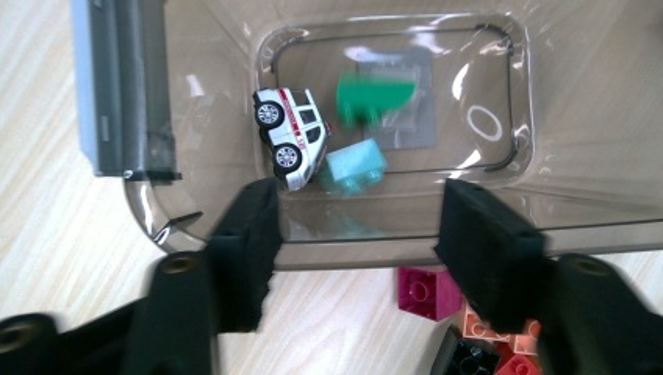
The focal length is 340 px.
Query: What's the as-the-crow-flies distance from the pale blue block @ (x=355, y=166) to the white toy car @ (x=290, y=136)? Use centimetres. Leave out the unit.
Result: 4.9
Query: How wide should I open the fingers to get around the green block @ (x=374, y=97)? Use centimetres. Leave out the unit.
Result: 4.6
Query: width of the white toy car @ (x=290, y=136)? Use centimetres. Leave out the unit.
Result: 3.8
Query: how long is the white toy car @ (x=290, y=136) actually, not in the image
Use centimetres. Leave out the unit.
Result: 5.8
